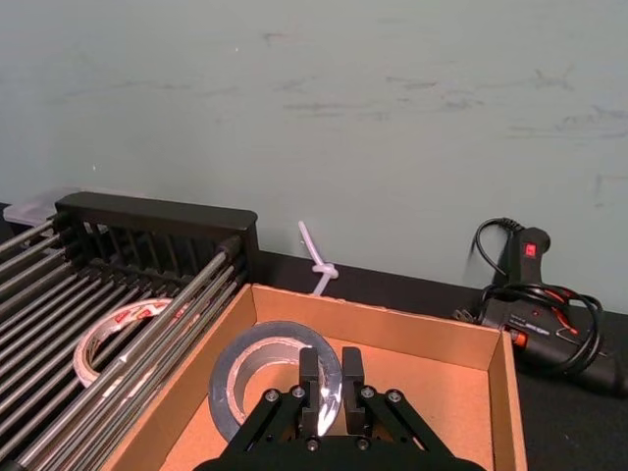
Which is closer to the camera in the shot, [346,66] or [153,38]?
[346,66]

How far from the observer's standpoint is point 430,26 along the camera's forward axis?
282 millimetres

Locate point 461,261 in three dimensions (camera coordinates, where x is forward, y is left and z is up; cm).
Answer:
(36.2, -13.6, -1.9)

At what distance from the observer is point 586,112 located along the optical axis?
0.892ft

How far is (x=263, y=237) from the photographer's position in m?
0.441

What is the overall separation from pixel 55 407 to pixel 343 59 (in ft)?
1.102

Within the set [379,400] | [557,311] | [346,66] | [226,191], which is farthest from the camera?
[226,191]

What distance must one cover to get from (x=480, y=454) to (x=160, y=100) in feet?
1.376

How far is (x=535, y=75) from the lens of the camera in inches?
10.73

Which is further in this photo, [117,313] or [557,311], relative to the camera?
[117,313]

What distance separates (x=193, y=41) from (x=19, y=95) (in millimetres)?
291

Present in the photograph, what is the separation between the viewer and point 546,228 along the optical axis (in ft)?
1.050

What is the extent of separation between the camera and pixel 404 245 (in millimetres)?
377

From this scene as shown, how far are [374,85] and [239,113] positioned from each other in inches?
5.33

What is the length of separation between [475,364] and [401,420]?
16.0cm

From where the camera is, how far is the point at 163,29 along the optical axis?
36.4 centimetres

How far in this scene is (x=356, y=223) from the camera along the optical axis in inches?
15.15

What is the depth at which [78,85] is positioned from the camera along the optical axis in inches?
17.25

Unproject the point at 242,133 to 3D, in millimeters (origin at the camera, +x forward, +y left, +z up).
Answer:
(386, 73, 107)

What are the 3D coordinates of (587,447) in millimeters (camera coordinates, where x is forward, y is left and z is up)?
(227, -161, -123)

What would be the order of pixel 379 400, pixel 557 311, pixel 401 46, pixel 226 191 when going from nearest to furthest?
pixel 379 400 < pixel 557 311 < pixel 401 46 < pixel 226 191

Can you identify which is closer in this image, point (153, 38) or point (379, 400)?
point (379, 400)

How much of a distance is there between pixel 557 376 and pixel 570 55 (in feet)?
0.717
